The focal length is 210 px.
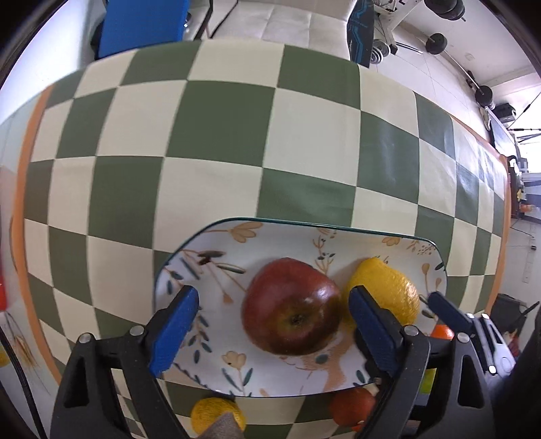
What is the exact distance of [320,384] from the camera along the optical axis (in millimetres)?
149

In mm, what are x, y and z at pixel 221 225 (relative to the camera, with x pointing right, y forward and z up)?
(-31, 123, 2)

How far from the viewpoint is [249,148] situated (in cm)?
14.5

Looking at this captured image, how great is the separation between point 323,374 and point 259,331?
113 millimetres

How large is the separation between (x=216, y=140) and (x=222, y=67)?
0.240ft

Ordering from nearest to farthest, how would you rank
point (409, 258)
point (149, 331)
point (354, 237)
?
point (149, 331)
point (354, 237)
point (409, 258)

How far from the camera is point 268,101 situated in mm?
143

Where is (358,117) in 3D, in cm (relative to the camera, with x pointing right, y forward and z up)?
(7.6, 15.3, 9.9)

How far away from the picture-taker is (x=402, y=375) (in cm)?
4.6

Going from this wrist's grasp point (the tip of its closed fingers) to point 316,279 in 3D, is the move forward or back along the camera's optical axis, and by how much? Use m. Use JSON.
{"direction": "back", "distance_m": 0.025}

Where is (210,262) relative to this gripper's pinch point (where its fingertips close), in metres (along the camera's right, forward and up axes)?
(-0.042, 0.006, 0.012)

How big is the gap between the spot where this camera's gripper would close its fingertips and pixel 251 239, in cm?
3.1

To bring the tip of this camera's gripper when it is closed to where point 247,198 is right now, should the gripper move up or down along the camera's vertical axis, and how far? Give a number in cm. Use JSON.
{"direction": "up", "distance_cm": 5.7}

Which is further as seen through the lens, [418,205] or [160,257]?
[418,205]

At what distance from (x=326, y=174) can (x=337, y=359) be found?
6.61 inches

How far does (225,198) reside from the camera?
14.7cm

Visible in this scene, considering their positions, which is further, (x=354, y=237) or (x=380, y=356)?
(x=354, y=237)

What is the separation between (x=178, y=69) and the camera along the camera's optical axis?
0.424 ft

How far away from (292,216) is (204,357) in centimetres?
13.6

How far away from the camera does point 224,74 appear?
0.136 m

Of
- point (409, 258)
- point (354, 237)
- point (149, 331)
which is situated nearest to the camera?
point (149, 331)

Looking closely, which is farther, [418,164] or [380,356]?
[418,164]

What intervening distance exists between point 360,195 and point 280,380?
0.176 m

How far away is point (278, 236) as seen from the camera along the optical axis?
13.3cm

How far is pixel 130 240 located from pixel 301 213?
139mm

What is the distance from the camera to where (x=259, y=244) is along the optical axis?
13.7 centimetres

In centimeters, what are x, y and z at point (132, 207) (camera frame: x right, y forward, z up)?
(-11.2, 13.8, 1.7)
